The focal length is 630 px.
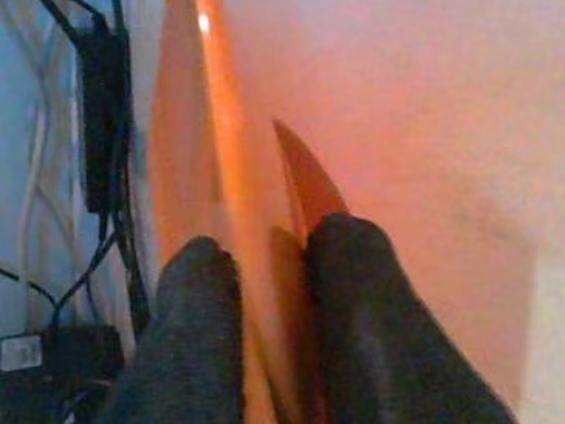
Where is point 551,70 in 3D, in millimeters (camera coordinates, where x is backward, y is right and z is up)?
(-99, 41, 22)

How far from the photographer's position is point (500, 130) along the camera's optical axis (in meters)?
0.110

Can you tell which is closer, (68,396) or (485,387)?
(485,387)

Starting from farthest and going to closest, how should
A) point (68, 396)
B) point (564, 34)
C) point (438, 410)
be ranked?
point (68, 396) > point (564, 34) > point (438, 410)

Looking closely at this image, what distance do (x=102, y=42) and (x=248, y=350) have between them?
393mm

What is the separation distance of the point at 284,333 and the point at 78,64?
42.4 cm

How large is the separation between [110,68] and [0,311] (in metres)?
0.277

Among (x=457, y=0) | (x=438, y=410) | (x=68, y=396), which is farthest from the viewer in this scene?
(x=68, y=396)

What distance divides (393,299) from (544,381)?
4.5 cm

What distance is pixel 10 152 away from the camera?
49.8 cm

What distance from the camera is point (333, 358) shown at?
7.6cm

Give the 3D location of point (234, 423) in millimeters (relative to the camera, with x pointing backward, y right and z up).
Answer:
(-63, -5, -22)

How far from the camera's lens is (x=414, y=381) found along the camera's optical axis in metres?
0.067

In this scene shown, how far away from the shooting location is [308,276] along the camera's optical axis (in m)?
0.091

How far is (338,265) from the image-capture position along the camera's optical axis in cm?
8.4

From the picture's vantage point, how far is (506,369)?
11.4 centimetres

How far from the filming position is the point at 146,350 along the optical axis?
0.072 metres

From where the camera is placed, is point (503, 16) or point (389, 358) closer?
point (389, 358)

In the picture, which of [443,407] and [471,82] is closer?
[443,407]

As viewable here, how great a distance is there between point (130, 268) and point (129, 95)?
123 millimetres

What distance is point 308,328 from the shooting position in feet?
0.282

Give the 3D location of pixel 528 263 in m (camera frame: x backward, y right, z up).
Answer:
(-0.108, 0.041, -0.009)

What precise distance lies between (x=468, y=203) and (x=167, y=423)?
0.250 feet
